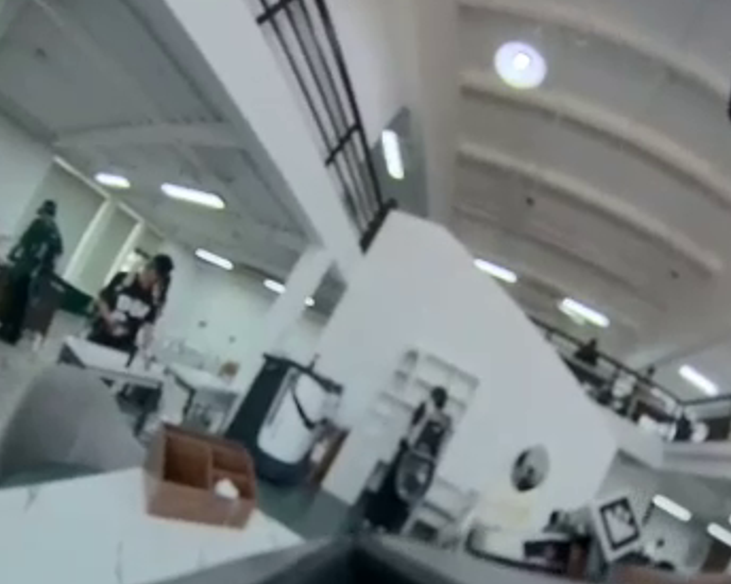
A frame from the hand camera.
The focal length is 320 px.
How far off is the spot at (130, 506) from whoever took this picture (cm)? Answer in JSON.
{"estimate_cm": 36.2}

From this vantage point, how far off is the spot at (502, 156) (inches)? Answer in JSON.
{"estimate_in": 233.8}

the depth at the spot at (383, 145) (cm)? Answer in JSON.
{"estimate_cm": 631.5}

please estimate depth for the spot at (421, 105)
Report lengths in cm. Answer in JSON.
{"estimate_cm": 433.2}

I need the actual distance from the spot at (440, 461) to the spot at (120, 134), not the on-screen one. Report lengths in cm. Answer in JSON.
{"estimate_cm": 538.0}

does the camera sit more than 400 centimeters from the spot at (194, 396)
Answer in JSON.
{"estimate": false}

